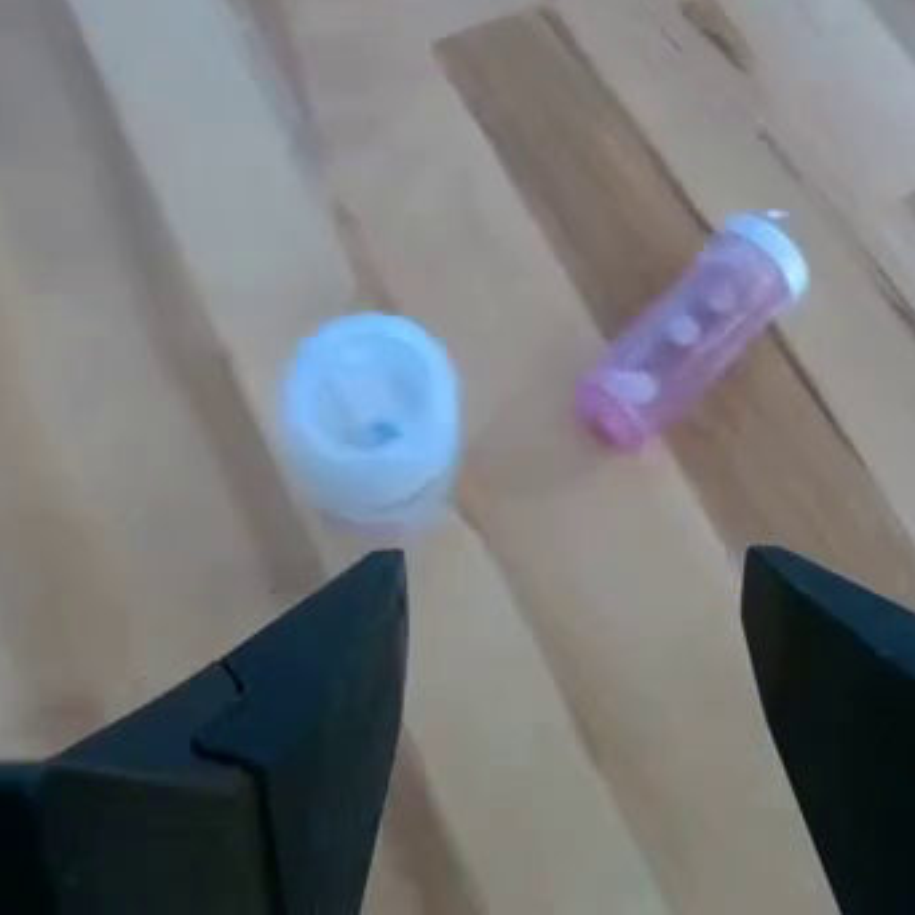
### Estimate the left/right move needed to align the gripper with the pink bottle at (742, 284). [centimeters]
5 cm to the right

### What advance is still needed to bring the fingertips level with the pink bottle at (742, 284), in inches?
~4 in

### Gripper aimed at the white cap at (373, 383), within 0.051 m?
Yes

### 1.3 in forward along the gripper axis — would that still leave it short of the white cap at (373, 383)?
Yes

